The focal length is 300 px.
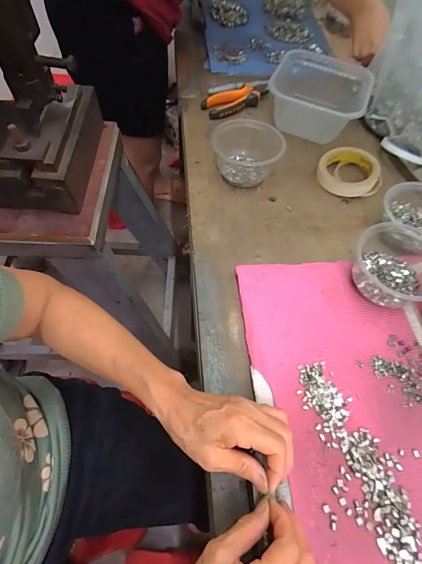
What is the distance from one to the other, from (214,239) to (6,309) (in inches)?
10.95

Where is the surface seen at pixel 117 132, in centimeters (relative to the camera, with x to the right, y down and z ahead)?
(-19.0, -30.3, 60.7)

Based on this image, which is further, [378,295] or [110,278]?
[110,278]

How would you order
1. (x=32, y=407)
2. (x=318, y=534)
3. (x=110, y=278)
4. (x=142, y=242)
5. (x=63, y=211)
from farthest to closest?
(x=142, y=242) > (x=110, y=278) > (x=63, y=211) > (x=32, y=407) > (x=318, y=534)

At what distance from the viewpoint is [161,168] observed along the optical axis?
1.549m

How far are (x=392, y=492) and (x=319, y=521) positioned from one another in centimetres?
8.0

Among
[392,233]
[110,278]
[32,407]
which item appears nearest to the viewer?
[32,407]

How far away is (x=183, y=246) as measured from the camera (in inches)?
48.29

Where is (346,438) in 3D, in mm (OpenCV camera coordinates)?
(147, 170, 324)

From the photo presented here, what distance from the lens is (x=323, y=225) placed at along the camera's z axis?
477mm

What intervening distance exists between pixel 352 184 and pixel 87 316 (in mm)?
452

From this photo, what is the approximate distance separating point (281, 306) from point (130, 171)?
0.516 meters

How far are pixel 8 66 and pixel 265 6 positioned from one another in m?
0.775

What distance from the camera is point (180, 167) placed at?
1.382 meters

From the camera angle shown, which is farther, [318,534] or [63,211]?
[63,211]

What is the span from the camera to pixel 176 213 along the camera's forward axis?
135.2 cm

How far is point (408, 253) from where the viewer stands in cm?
44.5

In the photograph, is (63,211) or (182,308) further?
(182,308)

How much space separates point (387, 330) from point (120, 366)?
33.5 centimetres

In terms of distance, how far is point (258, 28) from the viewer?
0.737 m

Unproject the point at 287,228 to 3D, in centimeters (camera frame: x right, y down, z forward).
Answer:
(12.1, -8.4, 47.4)

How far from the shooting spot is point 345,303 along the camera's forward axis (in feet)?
1.328

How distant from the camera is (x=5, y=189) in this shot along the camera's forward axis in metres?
0.456
